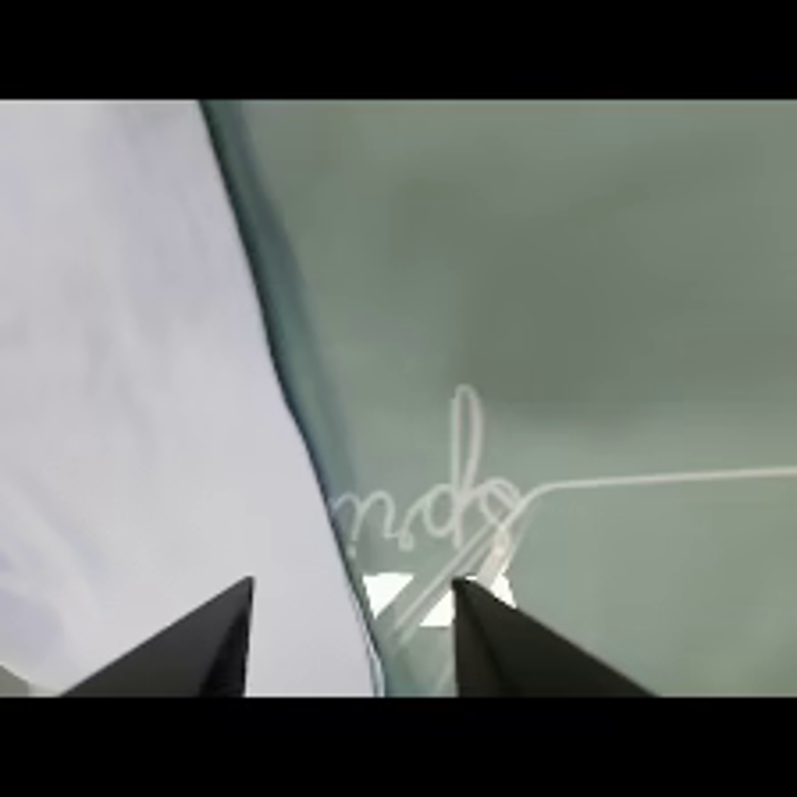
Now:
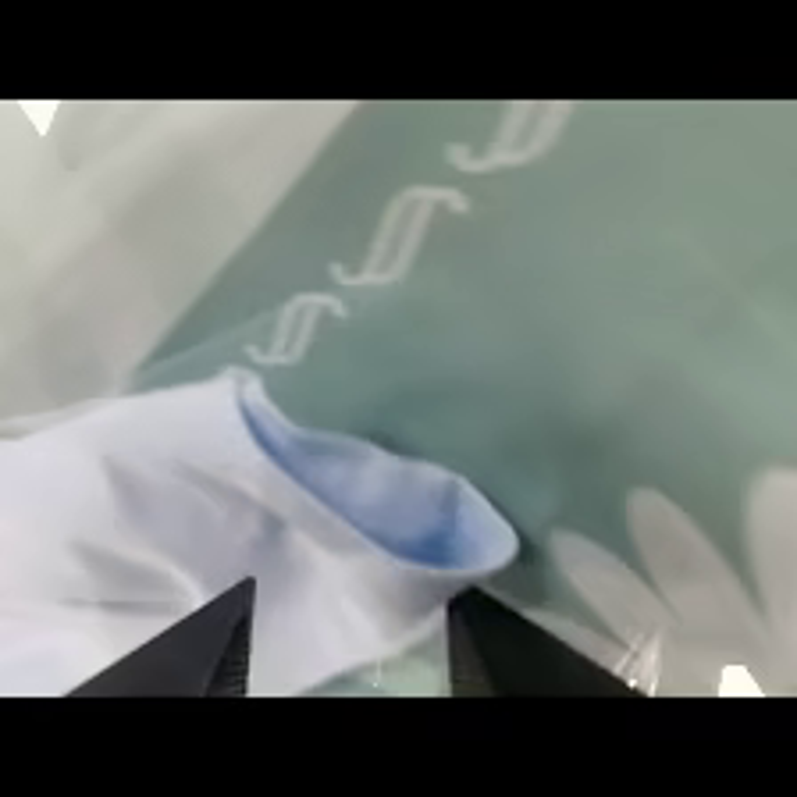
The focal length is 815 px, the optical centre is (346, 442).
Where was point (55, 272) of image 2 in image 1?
out of view
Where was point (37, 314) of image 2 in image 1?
out of view
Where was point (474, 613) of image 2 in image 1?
on the gripper
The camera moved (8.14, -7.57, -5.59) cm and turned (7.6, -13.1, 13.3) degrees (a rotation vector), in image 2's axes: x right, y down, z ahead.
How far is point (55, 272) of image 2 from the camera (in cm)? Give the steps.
Match in image 1: out of view, so can't triangulate
Estimated depth ≈ 21.1 cm
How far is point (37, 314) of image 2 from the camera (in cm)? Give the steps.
Match in image 1: out of view, so can't triangulate
Estimated depth ≈ 22.7 cm
